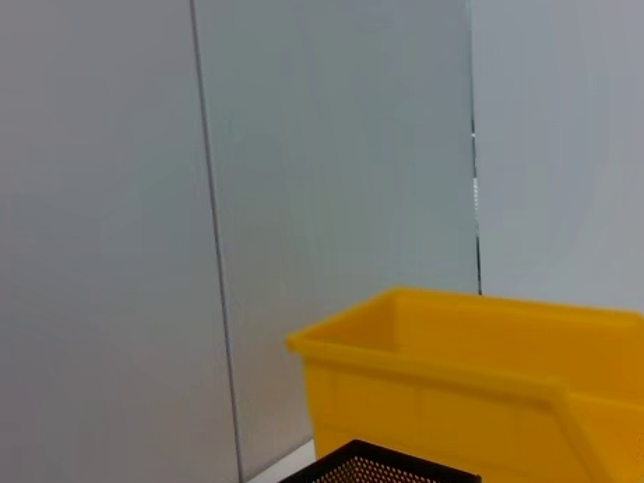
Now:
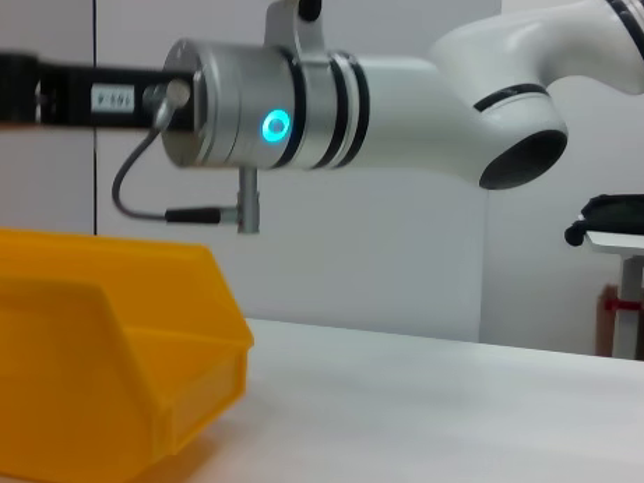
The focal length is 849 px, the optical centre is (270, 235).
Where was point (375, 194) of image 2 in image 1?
out of view
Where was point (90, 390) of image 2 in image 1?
[550, 479]
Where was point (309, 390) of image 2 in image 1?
out of view
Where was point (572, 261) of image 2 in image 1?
out of view
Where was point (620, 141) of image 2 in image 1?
out of view
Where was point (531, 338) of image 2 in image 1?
out of view
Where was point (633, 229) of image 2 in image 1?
out of view
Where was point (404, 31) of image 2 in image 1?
out of view
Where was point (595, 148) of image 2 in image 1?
out of view
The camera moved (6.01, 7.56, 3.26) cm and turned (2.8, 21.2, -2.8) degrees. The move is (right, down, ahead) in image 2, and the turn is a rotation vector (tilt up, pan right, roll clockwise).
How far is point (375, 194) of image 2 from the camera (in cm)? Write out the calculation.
In image 1: out of view, so can't triangulate
Estimated depth ≈ 80.3 cm
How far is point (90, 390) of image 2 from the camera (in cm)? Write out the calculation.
In image 1: (550, 479)
Lens distortion: small
Without the rotation = (550, 479) rotated by (-2.8, -21.2, 2.8) degrees = (215, 518)
Shift in y = 518 - 390 = 128 px
Pixels from centre = 518 - 235 = 283 px
Depth = (focal length × move down - pixels from centre × move ahead) / shift = (849 × 7.56 - 283 × 3.26) / 128 = (6418.44 - 922.58) / 128 = 5495.86 / 128 = 42.9 cm
